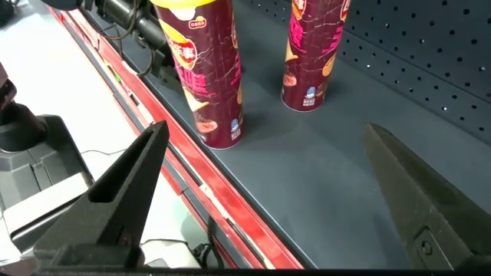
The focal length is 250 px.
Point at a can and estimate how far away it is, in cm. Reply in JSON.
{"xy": [196, 21], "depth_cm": 18.5}
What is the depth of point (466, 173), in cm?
30.9
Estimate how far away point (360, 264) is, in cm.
25.1
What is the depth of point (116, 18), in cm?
35.0
